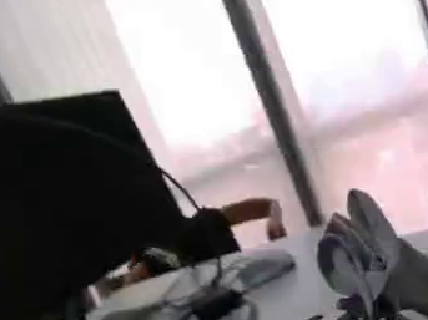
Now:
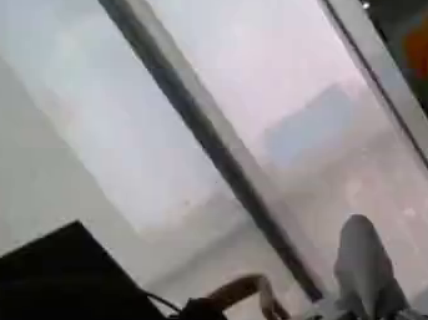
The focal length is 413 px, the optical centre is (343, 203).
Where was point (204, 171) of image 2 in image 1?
[244, 88]
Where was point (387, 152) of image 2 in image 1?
[426, 114]
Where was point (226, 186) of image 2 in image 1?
[262, 108]
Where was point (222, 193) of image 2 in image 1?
[257, 115]
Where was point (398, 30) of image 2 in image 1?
out of view
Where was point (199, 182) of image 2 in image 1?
[237, 98]
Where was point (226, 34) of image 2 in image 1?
out of view
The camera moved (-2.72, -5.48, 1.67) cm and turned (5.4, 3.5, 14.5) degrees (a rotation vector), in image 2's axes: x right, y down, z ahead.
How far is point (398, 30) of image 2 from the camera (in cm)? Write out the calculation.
In image 1: out of view, so can't triangulate
Depth ~ 144.0 cm
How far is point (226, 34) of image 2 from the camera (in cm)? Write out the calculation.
In image 1: out of view, so can't triangulate
Depth ~ 162.5 cm
